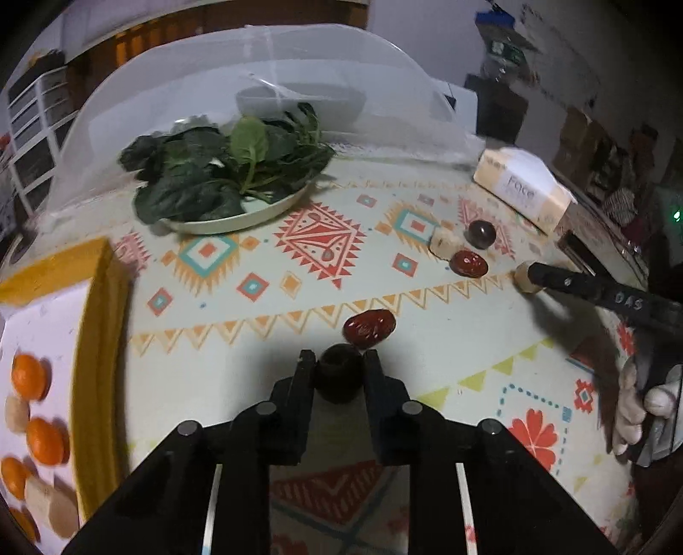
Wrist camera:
Which is farther from the spot the photo was taken from, the spot at [147, 127] or the spot at [316, 226]? Answer: The spot at [147, 127].
Which is farther from the spot the photo was taken from, the spot at [223, 443] or the spot at [269, 350]? Answer: The spot at [269, 350].
Which is farther from the spot the photo was taken from, the spot at [493, 357] or the spot at [205, 132]? Answer: The spot at [205, 132].
The spot at [217, 330] is how far from the camera? Answer: 14.7 centimeters.
Between the spot at [217, 330] and the spot at [493, 357], what's the distance? Answer: 18.0 centimeters.
Based on this photo, what's the distance between the spot at [223, 443] and the spot at [205, 132]? Answer: 22.9 centimeters.
